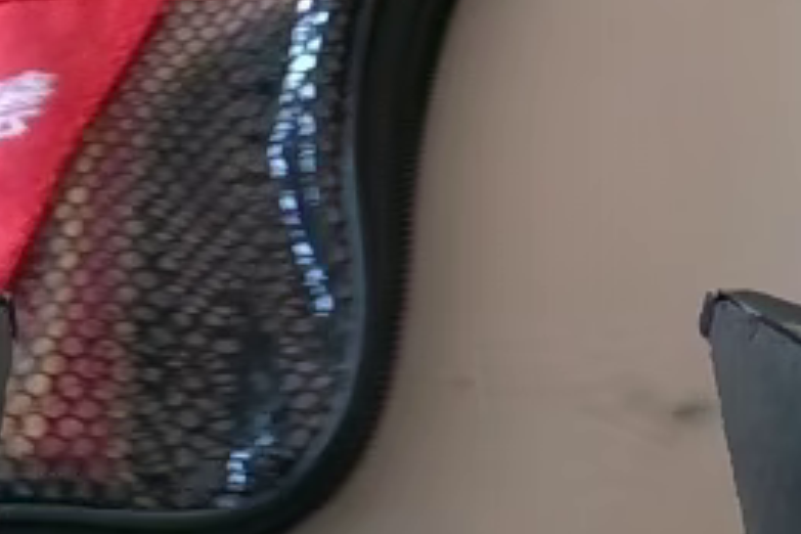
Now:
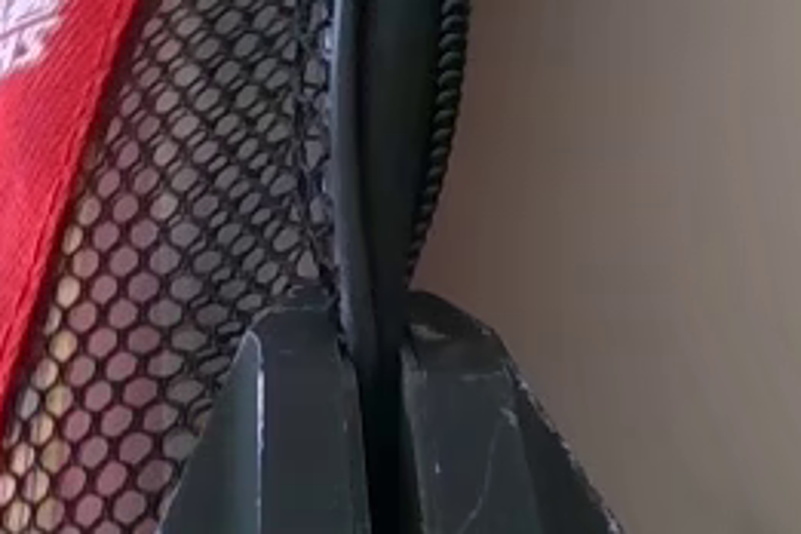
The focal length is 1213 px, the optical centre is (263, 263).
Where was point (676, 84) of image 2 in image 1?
out of view
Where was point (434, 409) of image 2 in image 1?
on the gripper
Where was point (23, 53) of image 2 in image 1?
moved
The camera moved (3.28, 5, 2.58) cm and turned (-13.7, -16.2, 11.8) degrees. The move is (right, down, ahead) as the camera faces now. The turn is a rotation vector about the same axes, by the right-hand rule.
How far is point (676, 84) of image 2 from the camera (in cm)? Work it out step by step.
Match in image 1: out of view, so can't triangulate
Depth by eye ≈ 14.5 cm
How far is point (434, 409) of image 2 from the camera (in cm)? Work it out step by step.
Match in image 1: it moves with the camera, so can't triangulate
Depth by eye ≈ 10.3 cm
